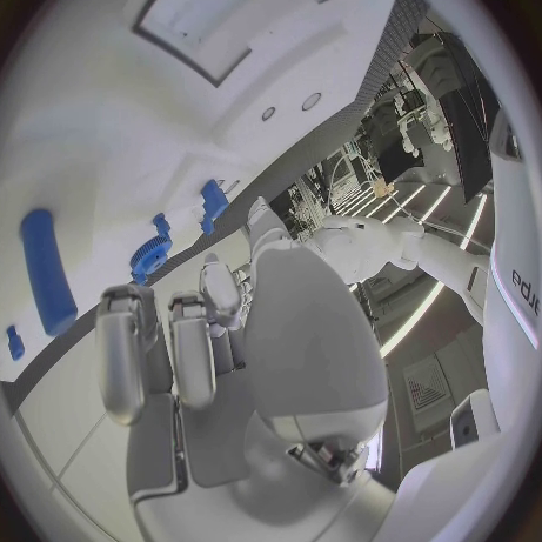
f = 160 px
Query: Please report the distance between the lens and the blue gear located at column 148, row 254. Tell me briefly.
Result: Its depth is about 152mm.
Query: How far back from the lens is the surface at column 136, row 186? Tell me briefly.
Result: Roughly 75mm.
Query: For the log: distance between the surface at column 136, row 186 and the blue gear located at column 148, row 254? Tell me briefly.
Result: Approximately 99mm.
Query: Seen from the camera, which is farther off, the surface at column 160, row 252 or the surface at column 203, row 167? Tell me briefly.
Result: The surface at column 160, row 252 is the farther one.
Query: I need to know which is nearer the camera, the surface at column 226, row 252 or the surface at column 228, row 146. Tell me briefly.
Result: The surface at column 228, row 146, it seems.
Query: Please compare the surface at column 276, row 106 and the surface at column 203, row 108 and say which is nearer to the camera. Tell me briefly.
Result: The surface at column 203, row 108, it seems.
